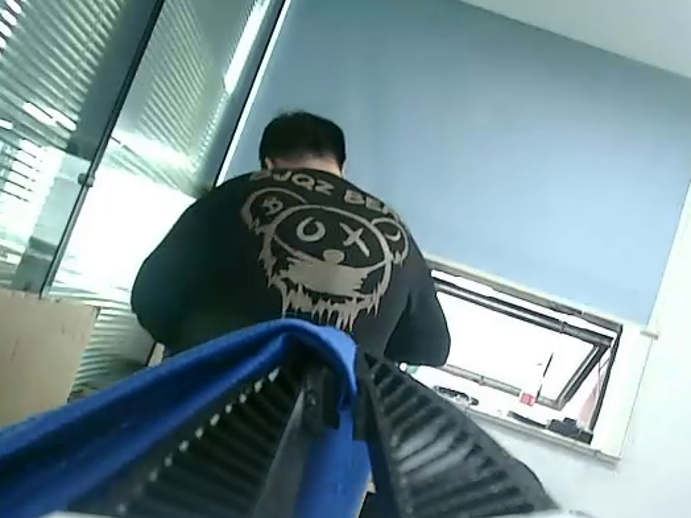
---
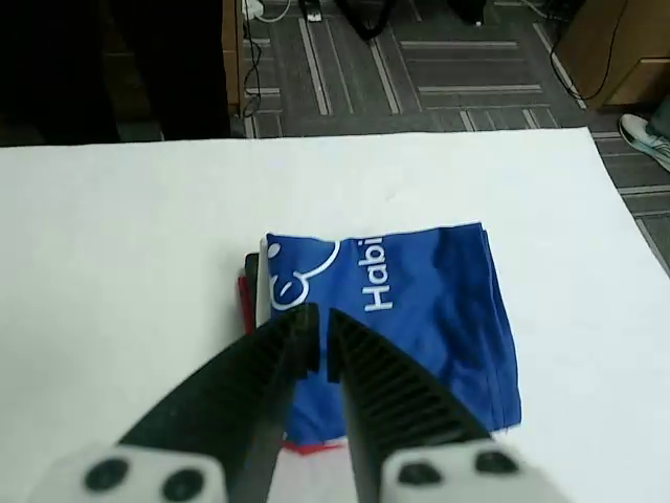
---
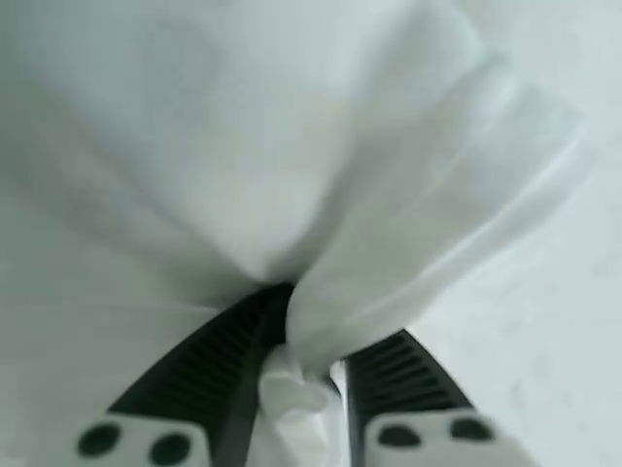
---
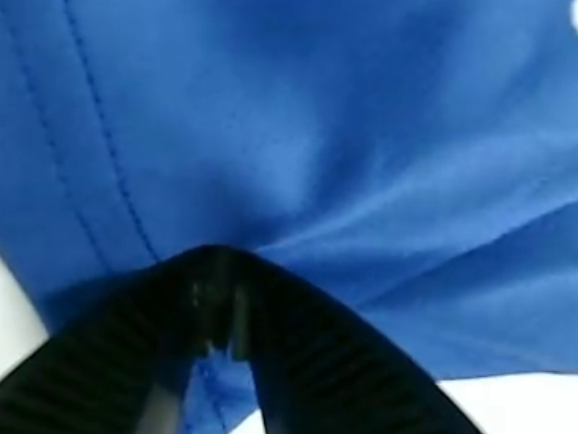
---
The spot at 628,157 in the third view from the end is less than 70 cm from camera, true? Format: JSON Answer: {"estimate": false}
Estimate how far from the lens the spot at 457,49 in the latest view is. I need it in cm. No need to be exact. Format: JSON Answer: {"estimate_cm": 11}
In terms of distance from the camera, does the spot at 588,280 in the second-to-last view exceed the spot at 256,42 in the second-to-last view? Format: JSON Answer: {"estimate": true}
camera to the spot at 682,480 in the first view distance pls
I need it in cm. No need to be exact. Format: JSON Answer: {"estimate_cm": 302}
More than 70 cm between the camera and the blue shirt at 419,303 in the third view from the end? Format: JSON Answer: {"estimate": false}
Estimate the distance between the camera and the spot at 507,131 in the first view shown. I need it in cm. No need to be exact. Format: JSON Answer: {"estimate_cm": 310}
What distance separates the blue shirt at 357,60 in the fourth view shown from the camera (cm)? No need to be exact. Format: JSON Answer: {"estimate_cm": 11}
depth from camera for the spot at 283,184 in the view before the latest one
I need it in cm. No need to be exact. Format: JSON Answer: {"estimate_cm": 11}
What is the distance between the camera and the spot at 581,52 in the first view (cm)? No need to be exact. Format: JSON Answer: {"estimate_cm": 309}
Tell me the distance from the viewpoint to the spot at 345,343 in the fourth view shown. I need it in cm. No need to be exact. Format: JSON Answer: {"estimate_cm": 10}
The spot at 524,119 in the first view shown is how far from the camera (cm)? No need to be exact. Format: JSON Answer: {"estimate_cm": 310}
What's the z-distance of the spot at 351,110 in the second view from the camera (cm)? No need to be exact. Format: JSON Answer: {"estimate_cm": 142}
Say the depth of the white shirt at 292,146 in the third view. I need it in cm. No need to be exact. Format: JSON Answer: {"estimate_cm": 10}
